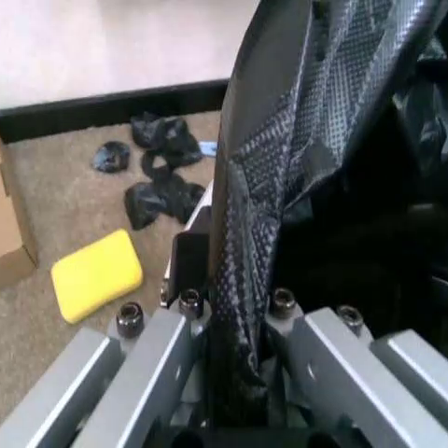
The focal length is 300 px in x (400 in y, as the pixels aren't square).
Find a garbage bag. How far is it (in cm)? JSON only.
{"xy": [111, 159], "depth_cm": 52.6}
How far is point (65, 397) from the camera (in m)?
0.065
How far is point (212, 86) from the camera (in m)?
0.563
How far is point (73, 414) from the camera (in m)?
0.067
